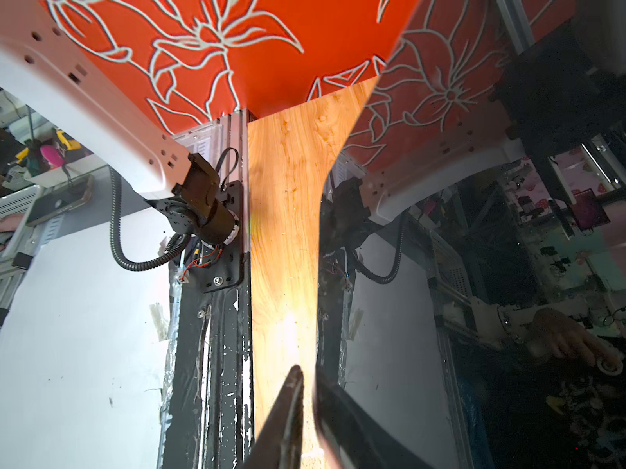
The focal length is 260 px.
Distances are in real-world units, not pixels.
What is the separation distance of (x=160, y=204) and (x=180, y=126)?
382 millimetres

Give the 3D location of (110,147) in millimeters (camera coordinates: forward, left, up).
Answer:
(276, 204, 83)

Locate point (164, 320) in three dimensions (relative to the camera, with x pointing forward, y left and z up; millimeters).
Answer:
(431, 231, -126)

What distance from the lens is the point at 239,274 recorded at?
42.2 cm

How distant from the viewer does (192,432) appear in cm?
34.7

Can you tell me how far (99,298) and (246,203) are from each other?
30.2cm

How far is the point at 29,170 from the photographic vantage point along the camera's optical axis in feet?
2.24

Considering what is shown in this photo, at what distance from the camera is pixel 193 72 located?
0.56m

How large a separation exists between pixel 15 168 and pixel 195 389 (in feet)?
2.58

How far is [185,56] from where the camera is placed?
526mm

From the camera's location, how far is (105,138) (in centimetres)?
26.7

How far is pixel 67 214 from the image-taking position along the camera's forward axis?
63.8cm

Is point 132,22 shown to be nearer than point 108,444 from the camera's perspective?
No

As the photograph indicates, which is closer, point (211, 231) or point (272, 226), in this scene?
point (211, 231)

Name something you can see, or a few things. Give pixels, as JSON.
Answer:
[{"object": "mirror-like phone", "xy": [490, 284]}]

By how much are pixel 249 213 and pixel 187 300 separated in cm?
16.4

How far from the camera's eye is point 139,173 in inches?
11.99

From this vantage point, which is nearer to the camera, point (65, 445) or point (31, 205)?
point (65, 445)
